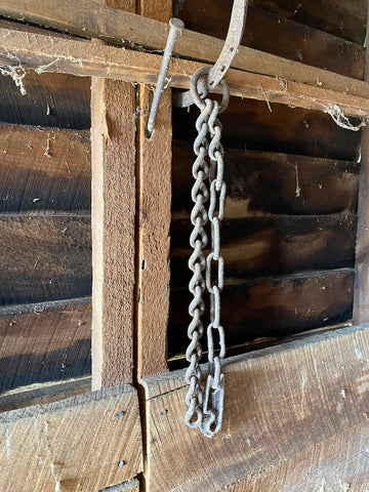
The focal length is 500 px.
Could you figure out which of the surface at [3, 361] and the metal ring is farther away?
the surface at [3, 361]
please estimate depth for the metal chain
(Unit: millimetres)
The metal chain sits about 712 mm away.
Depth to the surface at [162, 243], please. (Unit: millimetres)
Approximately 791 mm.
